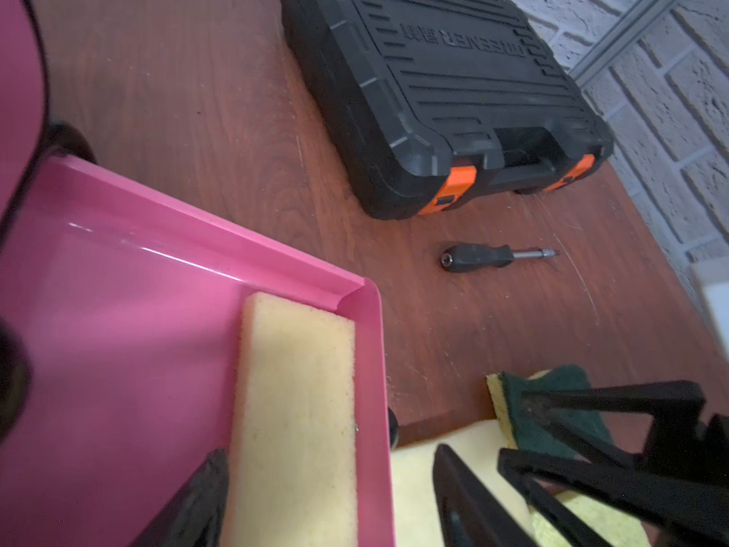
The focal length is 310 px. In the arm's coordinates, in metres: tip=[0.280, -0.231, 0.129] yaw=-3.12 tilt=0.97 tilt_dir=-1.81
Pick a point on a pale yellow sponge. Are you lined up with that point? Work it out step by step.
Pale yellow sponge: pixel (297, 406)
Going straight down, the gripper lands at: (283, 451)
Error right in the picture ≈ 0.005 m
Error up in the picture ≈ 0.021 m
Picture right, in the arm's axes = (cos(yaw), sin(yaw)) = (cos(-3.12), sin(-3.12)) = (-1.000, -0.022)
Picture up, in the arm's axes = (-sin(yaw), cos(yaw)) = (0.022, -1.000)
Move = error right × picture right + error up × picture up = 0.005 × (-1.000, -0.022) + 0.021 × (0.022, -1.000) = (-0.005, -0.021) m
New position = tip + move = (0.280, -0.231) + (-0.005, -0.021) = (0.275, -0.252) m
Length of the move = √((-0.005)² + (-0.021)²) = 0.022 m
Lined up (within 0.02 m)? 0.022 ≥ 0.02, so no
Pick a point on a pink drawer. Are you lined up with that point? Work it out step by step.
Pink drawer: pixel (197, 232)
Going straight down, the gripper lands at: (283, 451)
Error right in the picture ≈ -0.058 m
Error up in the picture ≈ 0.098 m
Picture right, in the arm's axes = (cos(yaw), sin(yaw)) = (cos(-3.12), sin(-3.12)) = (-1.000, -0.022)
Picture up, in the arm's axes = (-sin(yaw), cos(yaw)) = (0.022, -1.000)
Move = error right × picture right + error up × picture up = -0.058 × (-1.000, -0.022) + 0.098 × (0.022, -1.000) = (0.060, -0.097) m
New position = tip + move = (0.280, -0.231) + (0.060, -0.097) = (0.340, -0.328) m
Length of the move = √(0.060² + (-0.097)²) = 0.114 m
Lined up (within 0.02 m)? 0.114 ≥ 0.02, so no
